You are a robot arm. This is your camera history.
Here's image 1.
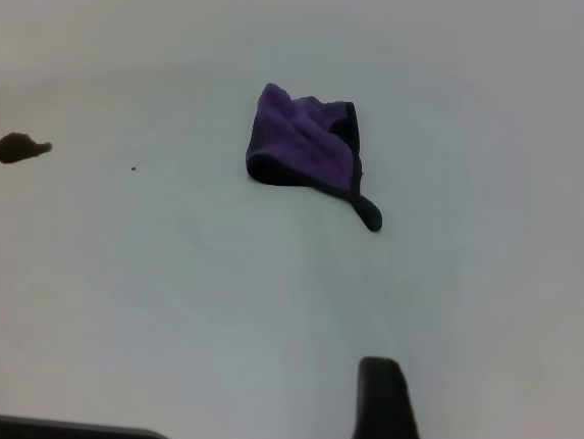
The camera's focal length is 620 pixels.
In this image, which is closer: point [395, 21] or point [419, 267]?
point [419, 267]
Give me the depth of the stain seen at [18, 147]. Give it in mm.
629 millimetres
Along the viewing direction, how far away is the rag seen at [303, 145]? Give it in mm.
625 millimetres
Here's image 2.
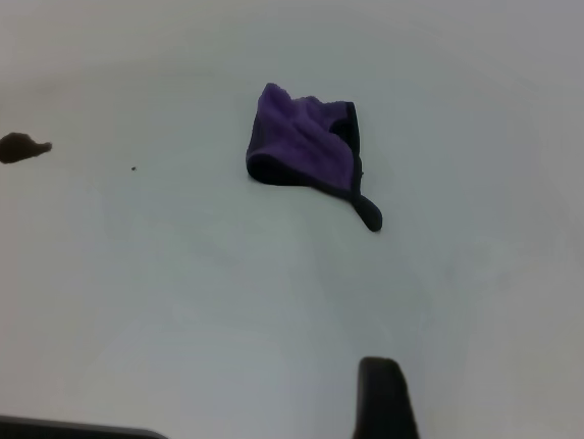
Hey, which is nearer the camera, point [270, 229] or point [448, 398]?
point [448, 398]
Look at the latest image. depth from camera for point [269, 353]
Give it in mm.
501 millimetres
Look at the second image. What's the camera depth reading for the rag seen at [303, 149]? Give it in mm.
624 millimetres
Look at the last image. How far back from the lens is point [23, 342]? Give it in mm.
502 millimetres
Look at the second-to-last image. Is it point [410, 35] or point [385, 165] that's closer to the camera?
point [385, 165]
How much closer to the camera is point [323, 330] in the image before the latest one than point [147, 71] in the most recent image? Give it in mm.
185 millimetres
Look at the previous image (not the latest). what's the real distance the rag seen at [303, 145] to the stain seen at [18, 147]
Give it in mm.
290 millimetres
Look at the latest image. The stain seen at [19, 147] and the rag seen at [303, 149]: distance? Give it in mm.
289 millimetres
